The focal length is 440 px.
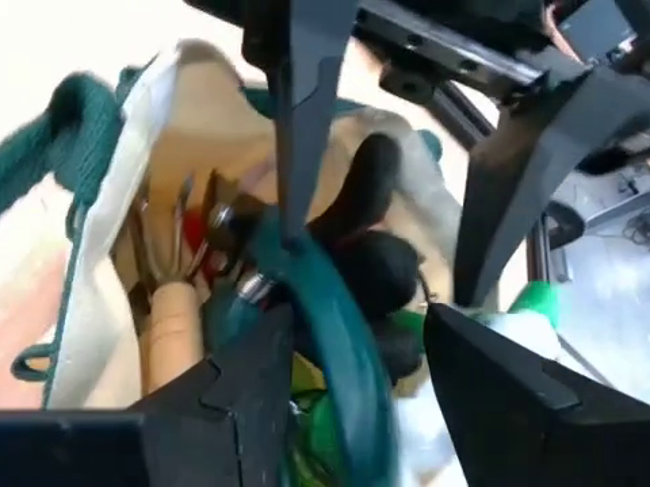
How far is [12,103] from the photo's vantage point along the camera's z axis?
22.2 cm

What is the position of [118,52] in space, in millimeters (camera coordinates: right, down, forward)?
(-133, -123, 278)

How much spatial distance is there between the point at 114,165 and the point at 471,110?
555 millimetres

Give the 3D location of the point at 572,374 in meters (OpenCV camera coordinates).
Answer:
(0.039, 0.021, 0.070)

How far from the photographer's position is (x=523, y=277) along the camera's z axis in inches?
20.45

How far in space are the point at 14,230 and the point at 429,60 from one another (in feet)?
0.64

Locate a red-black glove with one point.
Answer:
(352, 230)

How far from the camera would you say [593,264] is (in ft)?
10.22

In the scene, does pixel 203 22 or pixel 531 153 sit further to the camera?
pixel 203 22

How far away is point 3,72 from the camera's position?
22.5 cm

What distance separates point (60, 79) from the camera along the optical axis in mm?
244

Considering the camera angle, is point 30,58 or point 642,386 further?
point 642,386

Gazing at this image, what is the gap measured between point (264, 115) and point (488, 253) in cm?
8.8

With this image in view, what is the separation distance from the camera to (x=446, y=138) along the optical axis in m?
0.54

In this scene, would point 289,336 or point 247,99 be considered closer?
point 289,336

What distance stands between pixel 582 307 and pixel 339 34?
3.06m

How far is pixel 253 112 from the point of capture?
15.3cm

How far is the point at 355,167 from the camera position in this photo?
0.16 meters
